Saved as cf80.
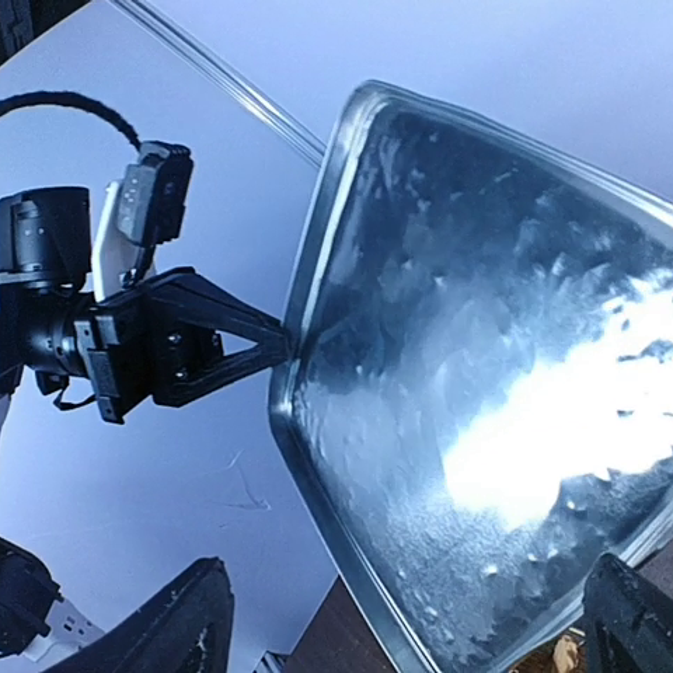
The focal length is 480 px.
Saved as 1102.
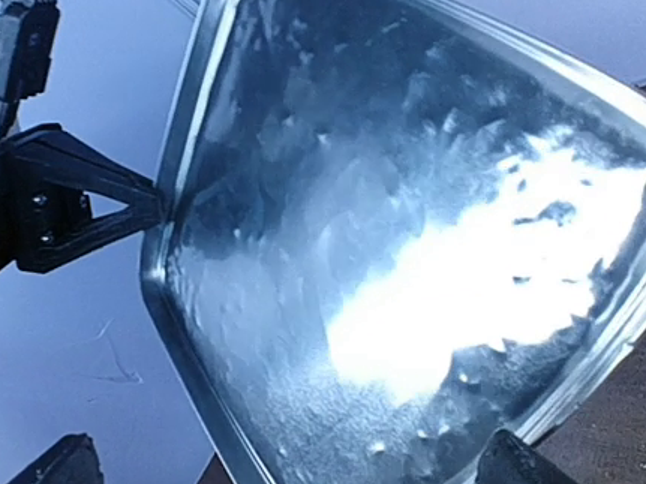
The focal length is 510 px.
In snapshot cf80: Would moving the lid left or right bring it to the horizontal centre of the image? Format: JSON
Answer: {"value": "left"}
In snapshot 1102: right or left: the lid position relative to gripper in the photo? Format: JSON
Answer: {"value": "right"}
